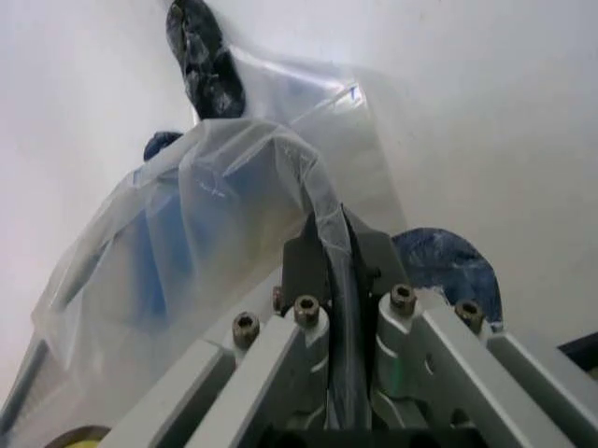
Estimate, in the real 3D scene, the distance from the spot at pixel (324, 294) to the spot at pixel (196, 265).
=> 10.2 centimetres
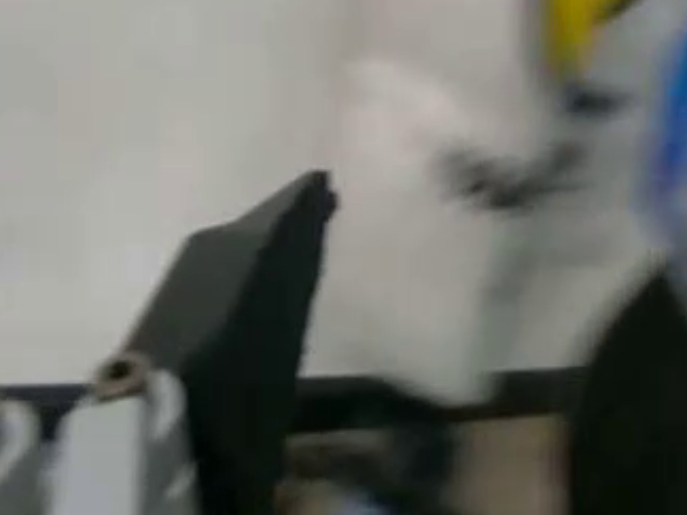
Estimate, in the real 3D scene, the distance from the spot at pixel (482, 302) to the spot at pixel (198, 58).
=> 17.4 centimetres
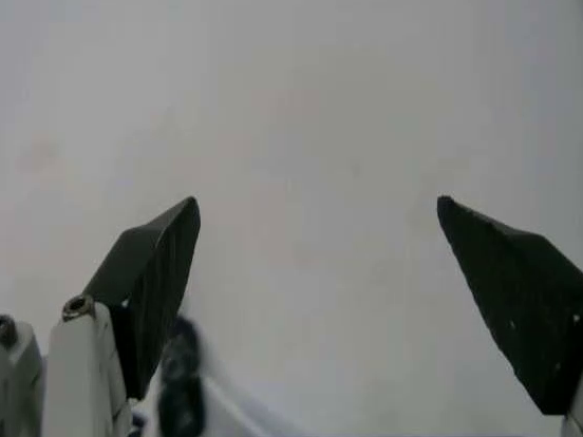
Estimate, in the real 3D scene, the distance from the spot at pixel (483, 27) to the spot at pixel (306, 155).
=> 19.4 centimetres
